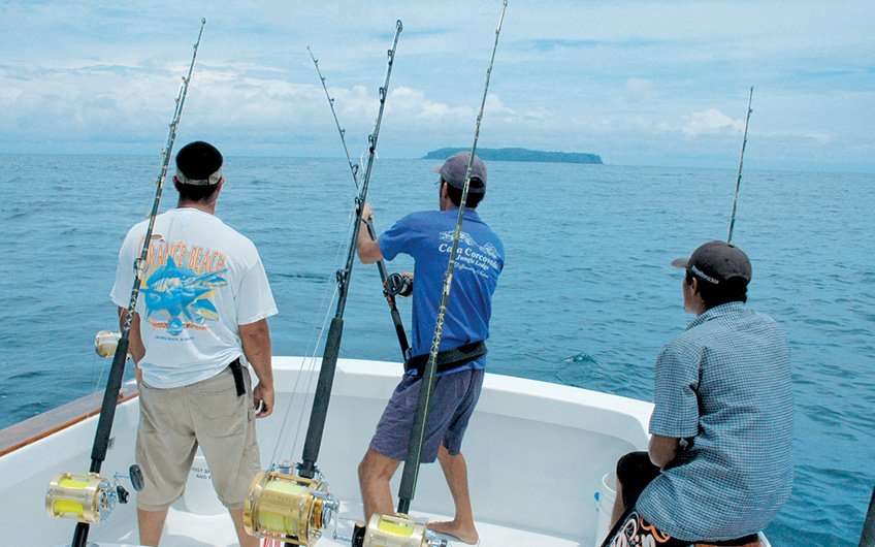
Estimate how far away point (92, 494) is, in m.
1.58
